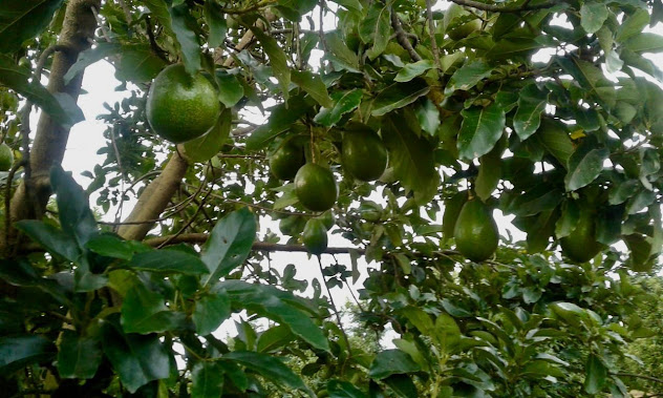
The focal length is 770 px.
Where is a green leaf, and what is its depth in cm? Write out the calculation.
Pixel: (277, 309)
Edge pixels: (226, 280), (328, 343)
Size in pixels = sqrt((328 - 226)**2 + (343 - 280)**2) = 120 px
Real size ~ 15.3 cm
Distance = focal length * real size / size in pixels = 770 * 15.3 / 120 = 98.2 cm
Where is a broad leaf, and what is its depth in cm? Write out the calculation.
Pixel: (266, 368)
Edge pixels: (228, 353), (307, 388)
Size in pixels = sqrt((307 - 228)**2 + (388 - 353)**2) = 86 px
Real size ~ 11.3 cm
Distance = focal length * real size / size in pixels = 770 * 11.3 / 86 = 101.2 cm
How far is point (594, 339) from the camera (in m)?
1.74
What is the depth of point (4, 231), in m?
1.21
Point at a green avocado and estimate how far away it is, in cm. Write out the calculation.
Pixel: (475, 231)
Edge pixels: (472, 199), (478, 260)
Size in pixels = sqrt((478 - 472)**2 + (260 - 199)**2) = 61 px
Real size ~ 13.1 cm
Distance = focal length * real size / size in pixels = 770 * 13.1 / 61 = 165.4 cm
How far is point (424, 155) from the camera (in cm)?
157.6
